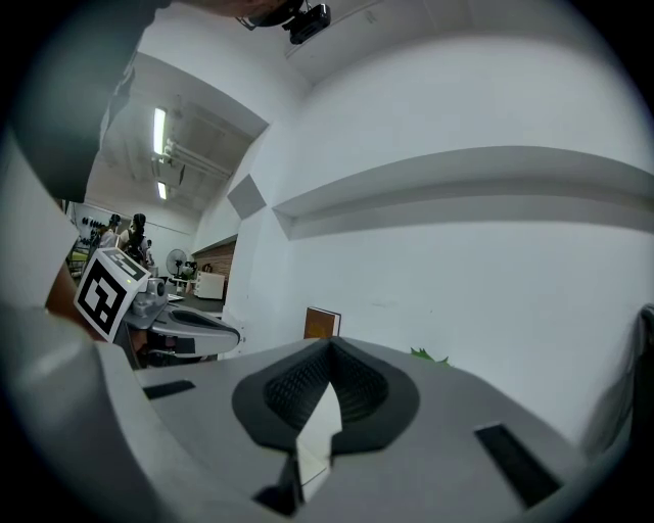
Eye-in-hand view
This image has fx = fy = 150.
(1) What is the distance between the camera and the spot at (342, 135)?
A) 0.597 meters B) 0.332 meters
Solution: A
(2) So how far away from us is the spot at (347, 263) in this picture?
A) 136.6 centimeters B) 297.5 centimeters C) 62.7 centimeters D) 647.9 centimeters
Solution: C
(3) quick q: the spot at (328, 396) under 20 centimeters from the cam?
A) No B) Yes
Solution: A
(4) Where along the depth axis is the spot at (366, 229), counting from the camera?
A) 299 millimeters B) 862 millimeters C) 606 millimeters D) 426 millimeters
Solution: C
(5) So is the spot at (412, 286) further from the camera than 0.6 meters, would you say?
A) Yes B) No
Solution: B
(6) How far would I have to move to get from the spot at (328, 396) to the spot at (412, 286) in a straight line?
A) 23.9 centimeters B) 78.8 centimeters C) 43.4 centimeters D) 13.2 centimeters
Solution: C
